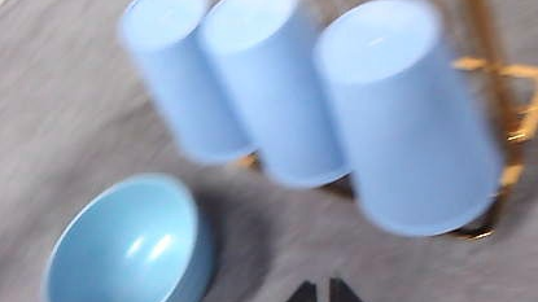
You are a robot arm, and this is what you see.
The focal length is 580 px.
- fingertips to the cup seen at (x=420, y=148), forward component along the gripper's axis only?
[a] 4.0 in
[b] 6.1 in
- [b]
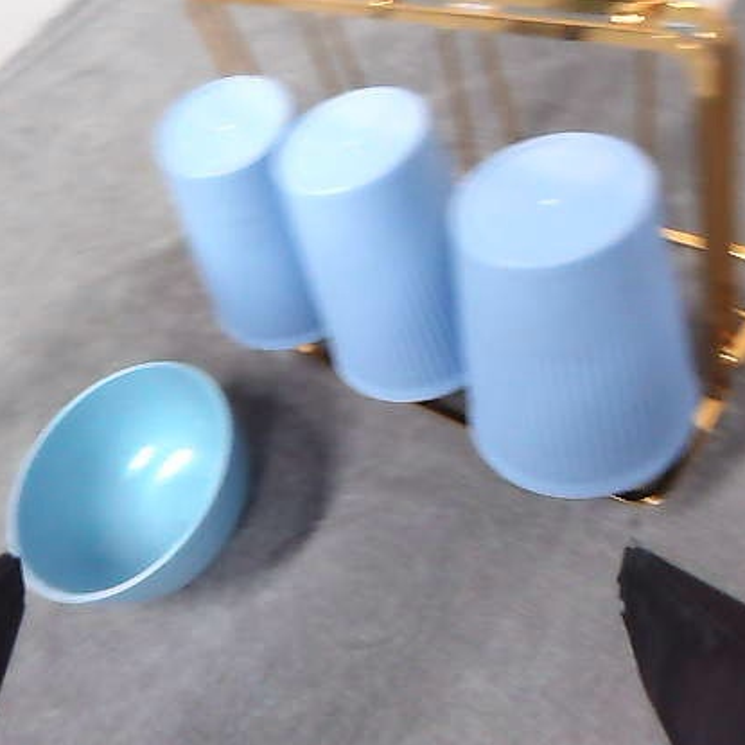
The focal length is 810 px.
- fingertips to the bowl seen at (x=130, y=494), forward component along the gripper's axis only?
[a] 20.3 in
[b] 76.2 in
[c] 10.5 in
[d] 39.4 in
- [c]
